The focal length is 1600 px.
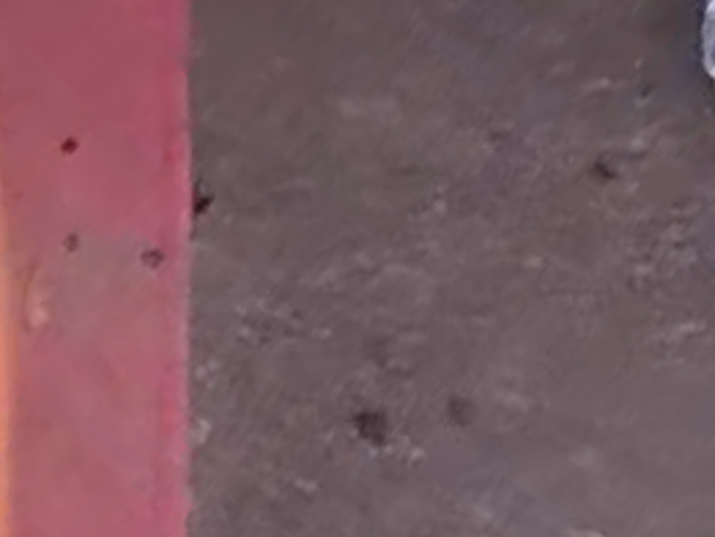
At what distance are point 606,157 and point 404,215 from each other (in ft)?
0.229

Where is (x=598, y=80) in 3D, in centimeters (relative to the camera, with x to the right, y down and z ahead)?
(8.3, -6.5, 54.5)

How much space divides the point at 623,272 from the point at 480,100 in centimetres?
9.0

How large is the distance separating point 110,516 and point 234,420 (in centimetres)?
4.7

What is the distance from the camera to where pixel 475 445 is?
470 millimetres

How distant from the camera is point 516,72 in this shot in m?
0.560

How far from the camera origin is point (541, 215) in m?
0.519

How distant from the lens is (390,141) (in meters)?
0.543

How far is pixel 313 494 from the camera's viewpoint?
18.33 inches

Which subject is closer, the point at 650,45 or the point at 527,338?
the point at 527,338

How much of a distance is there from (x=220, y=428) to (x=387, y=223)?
8.9 cm

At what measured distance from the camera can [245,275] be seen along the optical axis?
20.12 inches

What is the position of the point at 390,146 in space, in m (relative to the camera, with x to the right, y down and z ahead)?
(0.011, -0.041, 0.542)

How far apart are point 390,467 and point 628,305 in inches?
3.57

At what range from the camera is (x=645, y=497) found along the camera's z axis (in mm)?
456

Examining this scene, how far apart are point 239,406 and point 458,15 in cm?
18.4

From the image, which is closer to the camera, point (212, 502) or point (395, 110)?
point (212, 502)

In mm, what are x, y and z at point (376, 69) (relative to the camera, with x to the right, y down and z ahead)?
(7, -71, 572)

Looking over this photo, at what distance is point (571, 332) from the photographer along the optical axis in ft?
1.598

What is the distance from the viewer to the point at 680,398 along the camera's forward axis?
1.547ft
